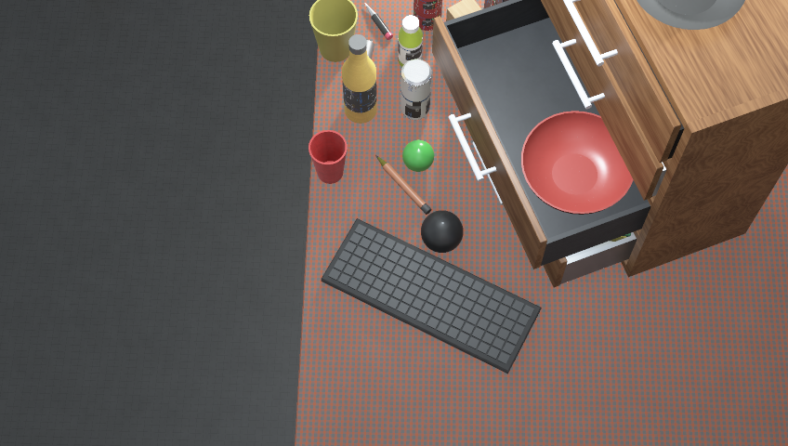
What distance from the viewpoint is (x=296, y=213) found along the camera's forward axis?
3.285 m

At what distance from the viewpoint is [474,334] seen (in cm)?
223.4

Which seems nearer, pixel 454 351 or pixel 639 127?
pixel 639 127

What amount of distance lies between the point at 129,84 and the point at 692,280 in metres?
1.720

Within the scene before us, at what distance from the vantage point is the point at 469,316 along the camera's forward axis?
2247 mm

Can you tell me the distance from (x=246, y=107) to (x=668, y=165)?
1680mm

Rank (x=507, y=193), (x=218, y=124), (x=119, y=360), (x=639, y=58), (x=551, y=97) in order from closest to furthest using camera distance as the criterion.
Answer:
(x=639, y=58) < (x=507, y=193) < (x=551, y=97) < (x=119, y=360) < (x=218, y=124)

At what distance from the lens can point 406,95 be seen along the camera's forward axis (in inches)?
92.26

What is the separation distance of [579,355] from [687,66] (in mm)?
595

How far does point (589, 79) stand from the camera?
209.9cm

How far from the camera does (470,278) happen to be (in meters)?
2.275

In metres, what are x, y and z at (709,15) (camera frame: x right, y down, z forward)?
(0.446, -0.294, 1.874)

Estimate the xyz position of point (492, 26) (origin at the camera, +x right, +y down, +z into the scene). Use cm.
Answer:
(17.1, -33.9, 228.7)

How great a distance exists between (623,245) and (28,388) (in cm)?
156.2

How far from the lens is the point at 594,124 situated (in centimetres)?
221.1

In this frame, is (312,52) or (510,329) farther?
(312,52)

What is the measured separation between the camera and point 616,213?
2.181 meters

